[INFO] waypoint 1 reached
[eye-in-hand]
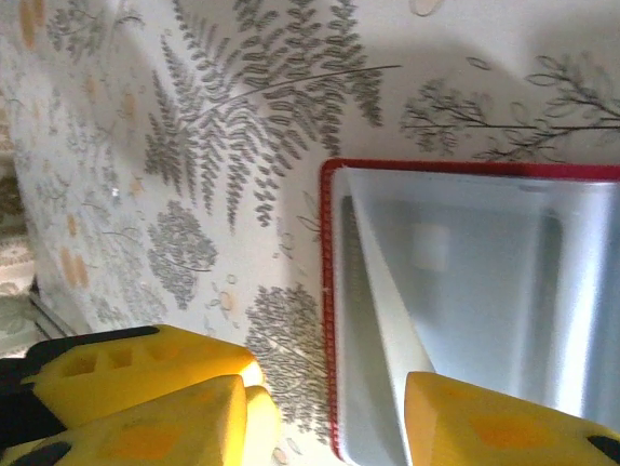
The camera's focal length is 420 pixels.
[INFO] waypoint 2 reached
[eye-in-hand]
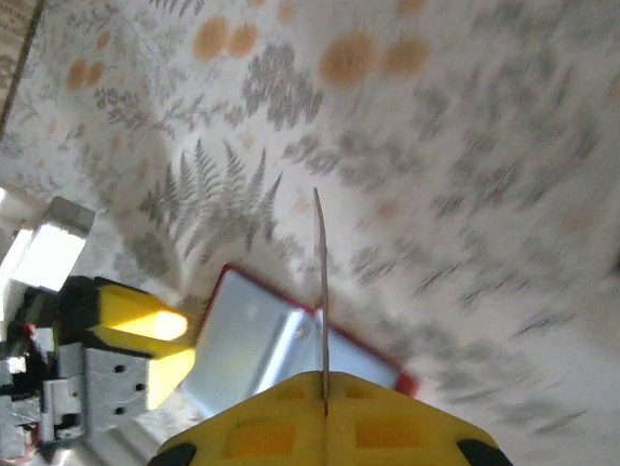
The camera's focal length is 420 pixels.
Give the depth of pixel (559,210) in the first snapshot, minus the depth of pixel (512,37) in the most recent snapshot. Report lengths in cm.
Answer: -14.5
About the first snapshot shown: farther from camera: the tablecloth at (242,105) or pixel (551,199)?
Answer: tablecloth at (242,105)
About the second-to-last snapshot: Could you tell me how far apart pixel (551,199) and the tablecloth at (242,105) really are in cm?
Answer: 11.2
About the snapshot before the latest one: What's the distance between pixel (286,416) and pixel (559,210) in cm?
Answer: 13.6
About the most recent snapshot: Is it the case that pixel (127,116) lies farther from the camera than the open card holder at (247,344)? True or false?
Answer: True
